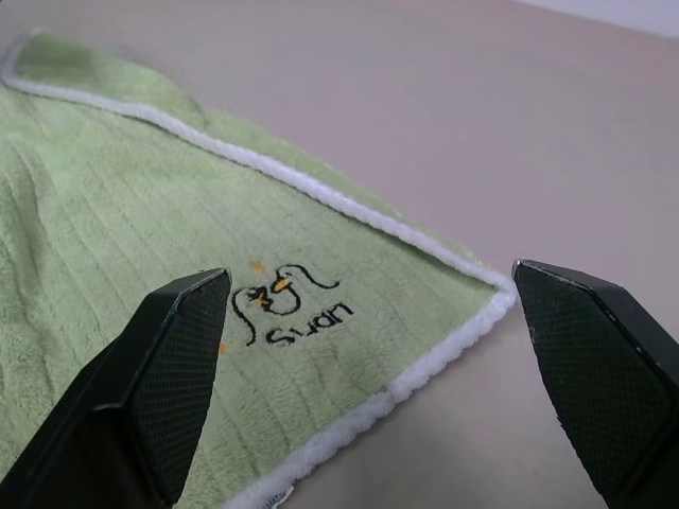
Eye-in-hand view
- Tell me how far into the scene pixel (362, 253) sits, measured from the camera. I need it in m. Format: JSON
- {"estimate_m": 0.21}
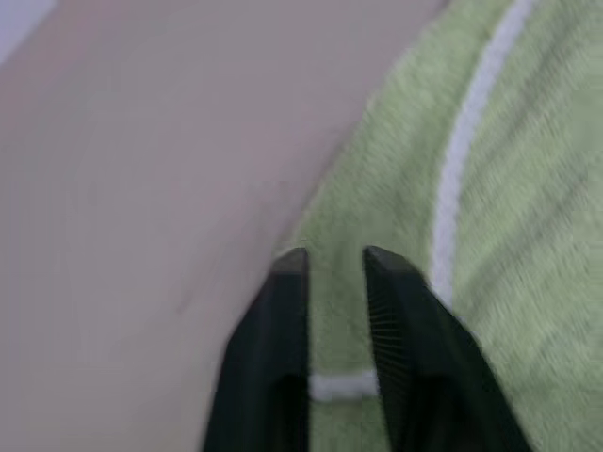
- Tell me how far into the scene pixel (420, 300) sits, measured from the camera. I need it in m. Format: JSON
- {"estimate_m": 0.07}
